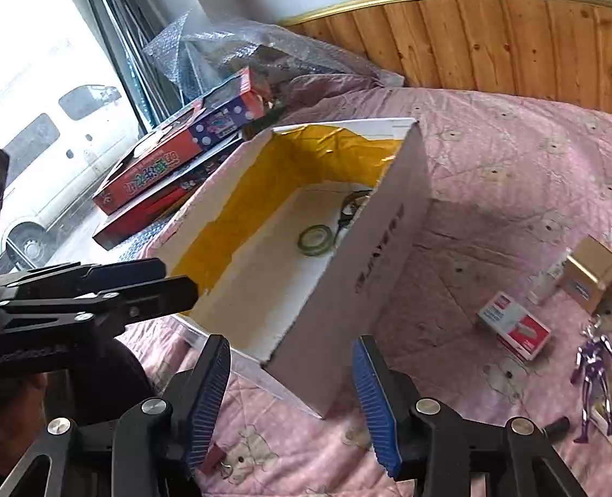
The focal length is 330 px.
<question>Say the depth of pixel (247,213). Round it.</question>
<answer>46 centimetres</answer>
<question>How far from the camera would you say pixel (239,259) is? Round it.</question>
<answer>45 centimetres</answer>
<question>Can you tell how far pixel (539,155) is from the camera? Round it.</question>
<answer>39 centimetres</answer>
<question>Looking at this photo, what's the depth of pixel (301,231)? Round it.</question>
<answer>46 centimetres</answer>
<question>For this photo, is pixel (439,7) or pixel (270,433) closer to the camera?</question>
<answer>Pixel (270,433)</answer>
